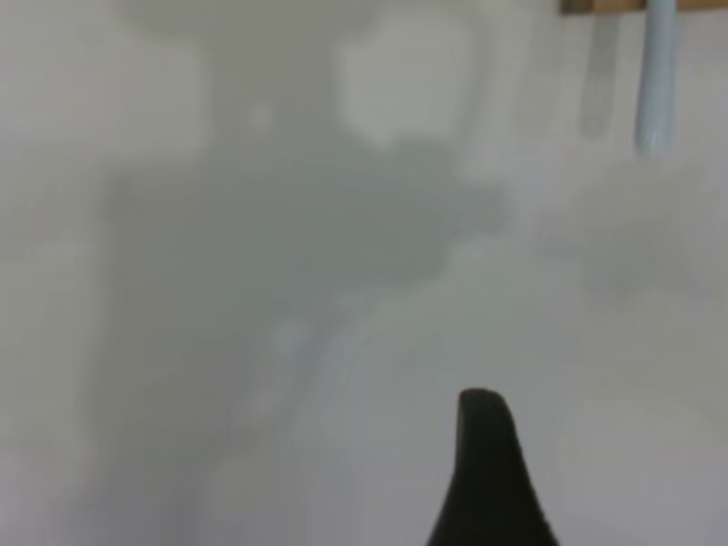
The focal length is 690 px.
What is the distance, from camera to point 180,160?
0.29m

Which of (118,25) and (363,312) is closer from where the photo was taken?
(118,25)

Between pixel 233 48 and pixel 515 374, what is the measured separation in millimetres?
196

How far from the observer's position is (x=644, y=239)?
1.082 feet

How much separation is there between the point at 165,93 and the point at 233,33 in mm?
37

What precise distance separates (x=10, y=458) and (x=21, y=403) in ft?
0.09

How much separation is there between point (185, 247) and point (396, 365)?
111mm

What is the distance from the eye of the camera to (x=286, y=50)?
289 mm

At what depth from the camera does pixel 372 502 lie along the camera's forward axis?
34.7 cm

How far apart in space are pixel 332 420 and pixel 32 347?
0.14 meters

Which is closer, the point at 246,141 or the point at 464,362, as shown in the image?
the point at 246,141

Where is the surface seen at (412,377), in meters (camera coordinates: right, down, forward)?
(0.019, 0.046, 0.333)

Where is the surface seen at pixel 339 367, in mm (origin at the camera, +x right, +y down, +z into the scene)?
(-15, 41, 327)

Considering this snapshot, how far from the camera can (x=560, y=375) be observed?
0.34 meters

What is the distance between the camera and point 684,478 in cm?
36.6

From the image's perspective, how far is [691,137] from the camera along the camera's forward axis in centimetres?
32.0

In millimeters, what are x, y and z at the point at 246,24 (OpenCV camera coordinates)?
(-51, -104, 285)

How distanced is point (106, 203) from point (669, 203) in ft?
0.83

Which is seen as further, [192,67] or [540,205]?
[540,205]

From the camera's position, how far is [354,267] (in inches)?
12.42

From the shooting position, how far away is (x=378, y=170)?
1.003ft
